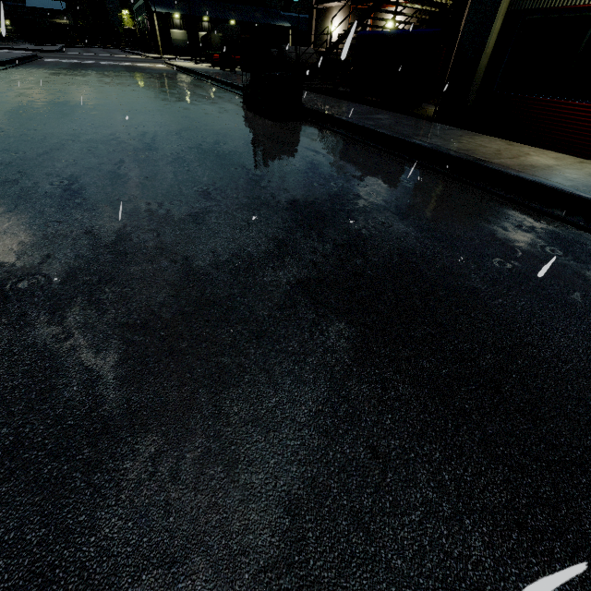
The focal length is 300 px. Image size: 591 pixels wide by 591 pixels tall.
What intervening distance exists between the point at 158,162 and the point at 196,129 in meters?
2.89

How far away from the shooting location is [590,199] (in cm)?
411

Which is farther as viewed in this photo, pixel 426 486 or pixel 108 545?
pixel 426 486

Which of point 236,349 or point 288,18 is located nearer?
point 236,349

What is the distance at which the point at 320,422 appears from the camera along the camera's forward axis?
1669 millimetres

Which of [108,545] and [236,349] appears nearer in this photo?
[108,545]

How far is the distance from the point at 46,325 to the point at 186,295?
0.97 meters

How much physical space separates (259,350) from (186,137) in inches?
260

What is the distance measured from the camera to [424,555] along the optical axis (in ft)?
4.08

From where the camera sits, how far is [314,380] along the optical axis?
1.88m

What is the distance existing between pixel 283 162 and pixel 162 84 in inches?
583

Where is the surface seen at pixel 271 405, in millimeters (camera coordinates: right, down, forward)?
(-143, 646, 1729)

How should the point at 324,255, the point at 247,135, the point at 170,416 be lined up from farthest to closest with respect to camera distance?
the point at 247,135
the point at 324,255
the point at 170,416

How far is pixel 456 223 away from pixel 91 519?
14.6ft

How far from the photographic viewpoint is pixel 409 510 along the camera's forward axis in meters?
1.37

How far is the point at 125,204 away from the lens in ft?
12.3

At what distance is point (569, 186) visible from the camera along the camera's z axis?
448 centimetres

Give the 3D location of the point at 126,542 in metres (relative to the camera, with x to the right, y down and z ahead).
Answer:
(-0.70, 1.02, 1.22)

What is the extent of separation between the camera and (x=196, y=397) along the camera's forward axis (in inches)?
68.6

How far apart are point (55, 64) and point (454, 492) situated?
34316 millimetres

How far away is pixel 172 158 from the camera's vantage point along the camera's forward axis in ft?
17.8

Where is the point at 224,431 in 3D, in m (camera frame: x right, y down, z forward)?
(-0.38, 0.74, 1.60)

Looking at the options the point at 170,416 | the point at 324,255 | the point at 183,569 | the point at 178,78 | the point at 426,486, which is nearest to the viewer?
the point at 183,569
